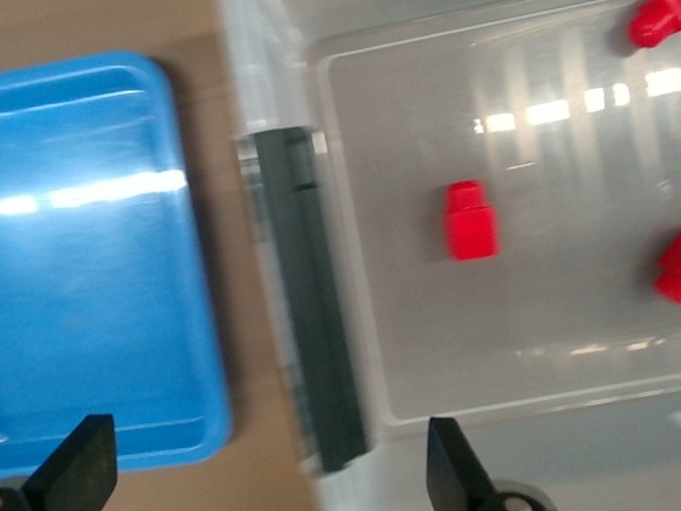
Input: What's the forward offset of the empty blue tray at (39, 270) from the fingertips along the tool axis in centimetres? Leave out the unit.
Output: 28.9
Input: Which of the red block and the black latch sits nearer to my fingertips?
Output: black latch
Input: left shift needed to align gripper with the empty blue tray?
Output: Yes.
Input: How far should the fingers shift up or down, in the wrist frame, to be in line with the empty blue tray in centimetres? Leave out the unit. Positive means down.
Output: -1.7
